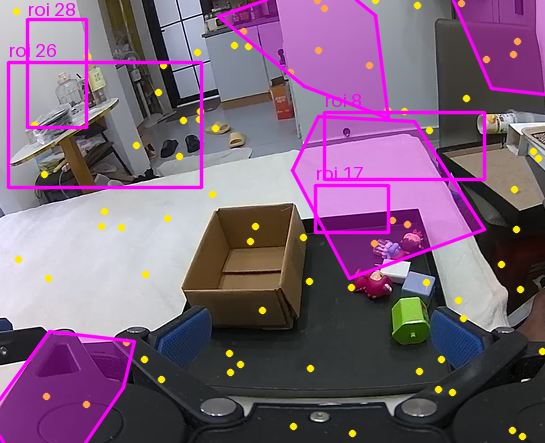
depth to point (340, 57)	1.58 m.
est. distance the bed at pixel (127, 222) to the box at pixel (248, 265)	0.45 m.
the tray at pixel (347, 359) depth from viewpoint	0.42 m.
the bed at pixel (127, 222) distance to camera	0.86 m.
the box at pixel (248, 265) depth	0.59 m.
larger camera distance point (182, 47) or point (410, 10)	Point (182, 47).
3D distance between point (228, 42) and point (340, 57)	1.35 m.
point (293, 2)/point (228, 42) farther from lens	Point (228, 42).
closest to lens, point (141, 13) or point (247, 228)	Point (247, 228).
